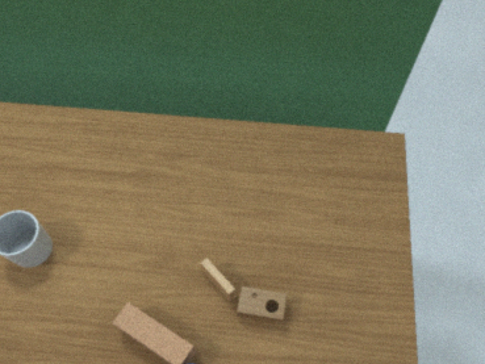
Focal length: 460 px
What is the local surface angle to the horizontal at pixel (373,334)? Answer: 0 degrees
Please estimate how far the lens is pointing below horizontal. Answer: 60 degrees
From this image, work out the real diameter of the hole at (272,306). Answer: 22 mm
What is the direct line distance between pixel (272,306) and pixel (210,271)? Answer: 117 mm
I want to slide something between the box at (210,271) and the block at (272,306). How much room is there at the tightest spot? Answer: 8 mm
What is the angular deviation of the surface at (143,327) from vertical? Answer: 90 degrees
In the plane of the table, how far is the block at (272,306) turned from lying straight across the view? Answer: 11 degrees
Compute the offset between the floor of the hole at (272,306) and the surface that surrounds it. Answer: 24 mm
